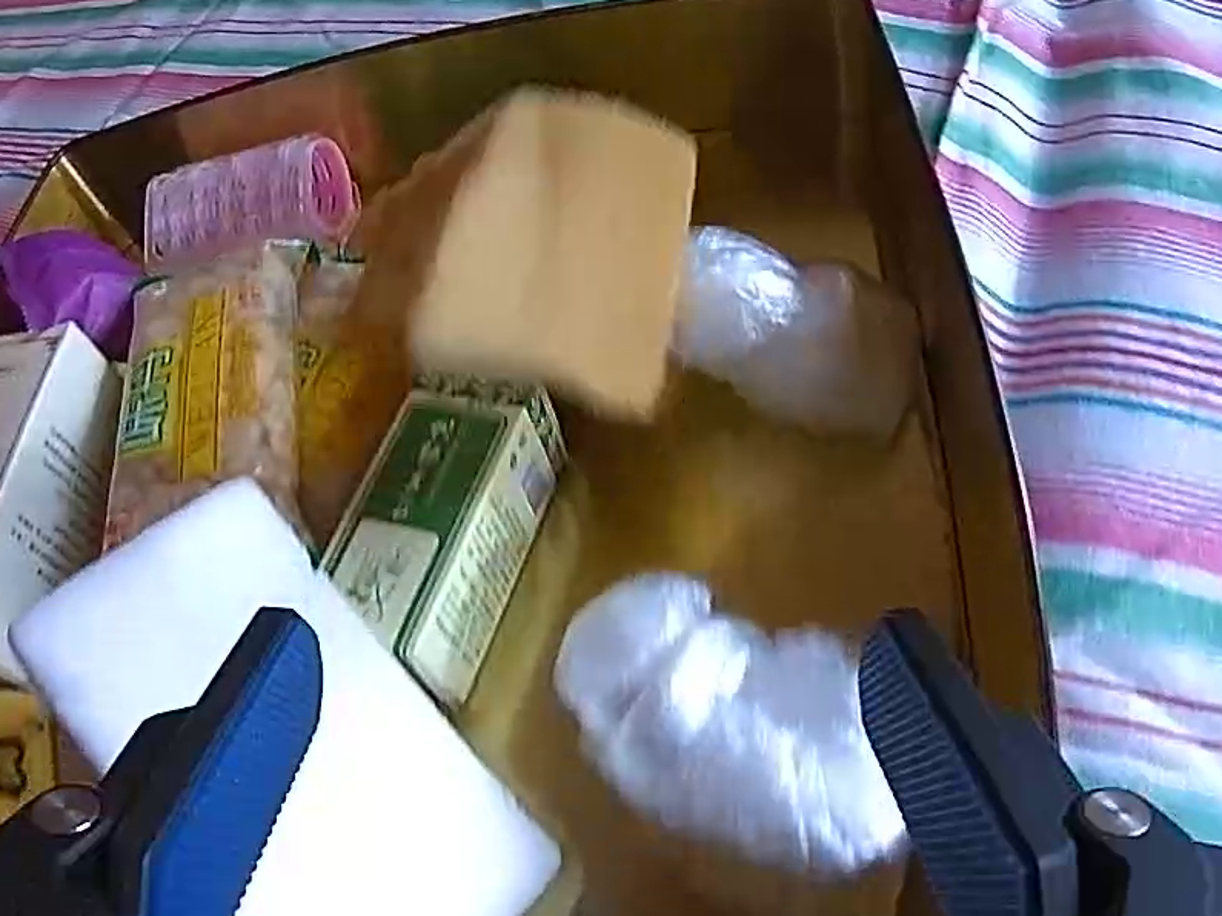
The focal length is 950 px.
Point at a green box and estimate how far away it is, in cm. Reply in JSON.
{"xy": [446, 538], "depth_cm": 18.9}
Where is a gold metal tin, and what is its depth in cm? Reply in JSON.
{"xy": [978, 368], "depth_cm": 16.4}
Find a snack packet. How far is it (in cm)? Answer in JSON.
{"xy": [192, 383], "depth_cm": 21.8}
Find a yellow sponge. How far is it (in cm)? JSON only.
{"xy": [554, 246], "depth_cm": 18.3}
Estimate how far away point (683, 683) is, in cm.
15.4
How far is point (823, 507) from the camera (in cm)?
20.9
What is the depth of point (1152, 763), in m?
0.158
